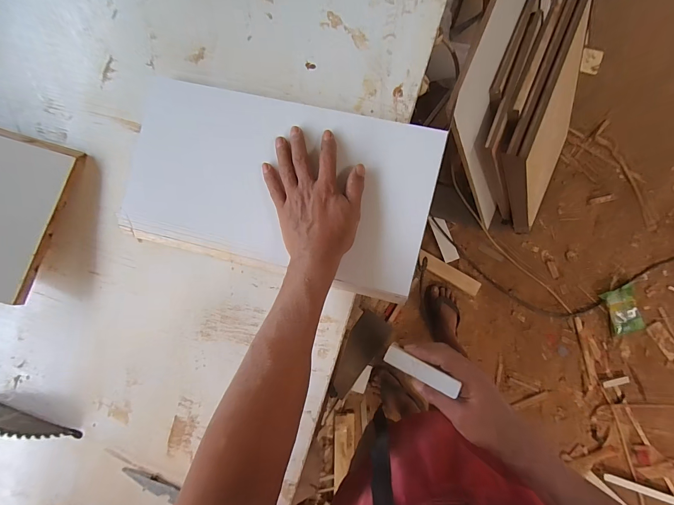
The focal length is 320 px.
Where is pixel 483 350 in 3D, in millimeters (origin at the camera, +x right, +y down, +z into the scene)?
(512, 343, 1100)

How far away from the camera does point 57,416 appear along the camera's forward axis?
1.366 feet

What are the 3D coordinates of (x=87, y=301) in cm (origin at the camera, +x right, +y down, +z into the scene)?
(-33.9, 6.8, 42.9)

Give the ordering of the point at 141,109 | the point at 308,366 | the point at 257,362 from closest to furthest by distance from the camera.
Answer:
the point at 257,362
the point at 308,366
the point at 141,109

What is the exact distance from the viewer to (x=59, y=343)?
43.2cm

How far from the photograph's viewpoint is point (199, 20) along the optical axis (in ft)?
1.38

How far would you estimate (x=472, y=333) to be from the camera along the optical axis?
110.3 centimetres

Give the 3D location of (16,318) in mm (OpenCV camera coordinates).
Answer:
(-439, 90, 432)

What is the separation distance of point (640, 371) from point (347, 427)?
1023mm

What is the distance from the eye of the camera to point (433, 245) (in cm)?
111.9

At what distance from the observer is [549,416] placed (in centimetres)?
108.8

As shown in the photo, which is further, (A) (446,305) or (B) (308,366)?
(A) (446,305)

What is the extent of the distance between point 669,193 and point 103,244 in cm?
158.4

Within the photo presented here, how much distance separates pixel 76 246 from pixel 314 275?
1.125 ft

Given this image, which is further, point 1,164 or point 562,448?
point 1,164

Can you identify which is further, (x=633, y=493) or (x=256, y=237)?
(x=633, y=493)

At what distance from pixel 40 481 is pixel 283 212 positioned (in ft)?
1.59

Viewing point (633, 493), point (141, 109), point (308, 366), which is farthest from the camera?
point (633, 493)

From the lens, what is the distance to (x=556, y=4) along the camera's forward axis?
24.59 inches

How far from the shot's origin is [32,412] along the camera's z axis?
419 millimetres

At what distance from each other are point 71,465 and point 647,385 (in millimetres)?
1567

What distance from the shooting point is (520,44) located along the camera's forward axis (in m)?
0.61

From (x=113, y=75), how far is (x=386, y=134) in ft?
1.25
